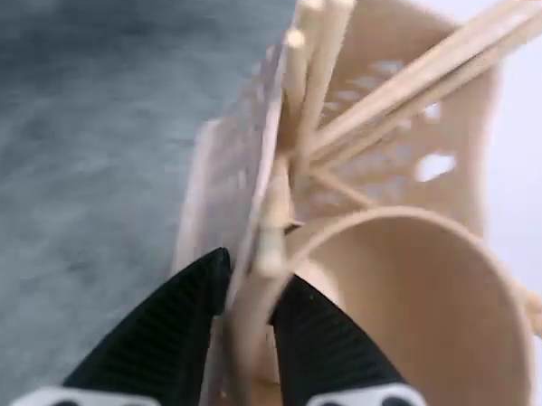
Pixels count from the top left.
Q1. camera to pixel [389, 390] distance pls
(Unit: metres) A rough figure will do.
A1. 0.08 m.

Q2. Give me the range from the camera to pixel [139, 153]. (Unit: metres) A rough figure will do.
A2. 0.23 m.

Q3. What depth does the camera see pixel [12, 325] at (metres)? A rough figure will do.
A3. 0.19 m.

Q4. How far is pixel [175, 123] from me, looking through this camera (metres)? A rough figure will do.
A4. 0.25 m.

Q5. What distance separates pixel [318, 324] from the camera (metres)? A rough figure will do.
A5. 0.10 m.

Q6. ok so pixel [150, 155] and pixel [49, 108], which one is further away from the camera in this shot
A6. Pixel [150, 155].

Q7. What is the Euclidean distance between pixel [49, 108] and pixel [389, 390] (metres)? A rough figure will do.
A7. 0.20 m.

